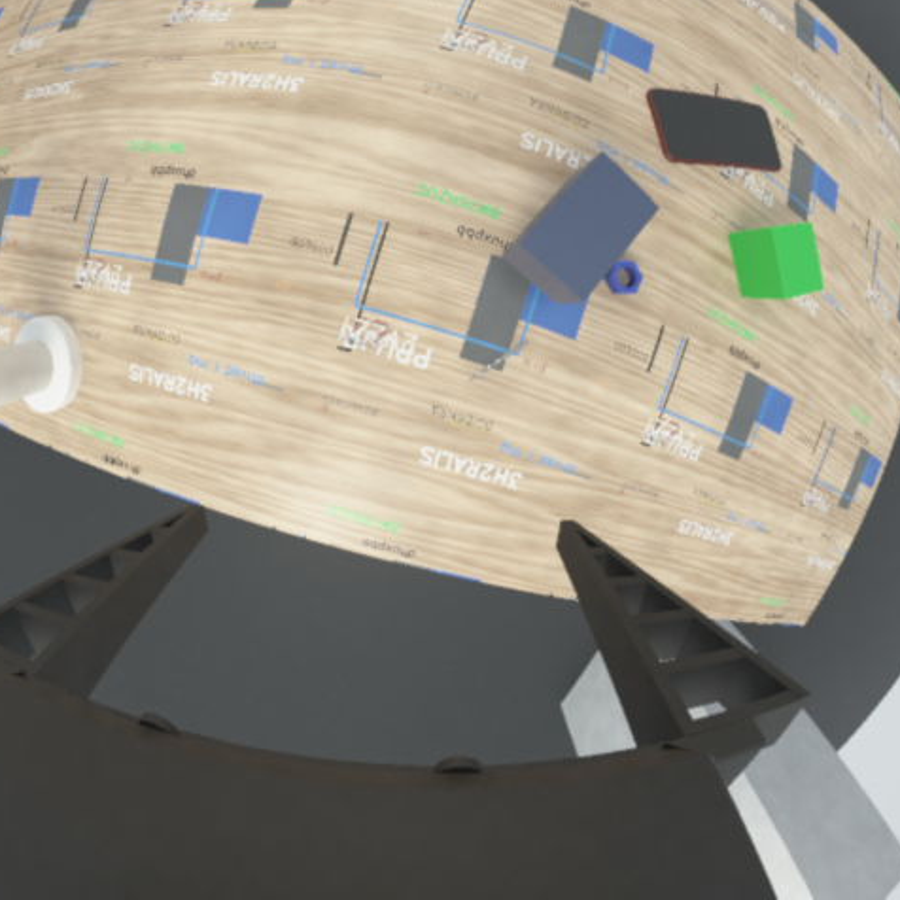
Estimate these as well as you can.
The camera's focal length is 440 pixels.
Is 160 millimetres more than the distance from the fingertips to the block at (581, 231)?
no
Is the drill bit within a radius of 120 millimetres around the gripper fingertips?
no
what correction lines the end effector up with the phone? horizontal and vertical
262 millimetres to the right, then 237 millimetres up
Which is the shorter reach from the fingertips, the cube at (776, 261) or the nut?
the nut
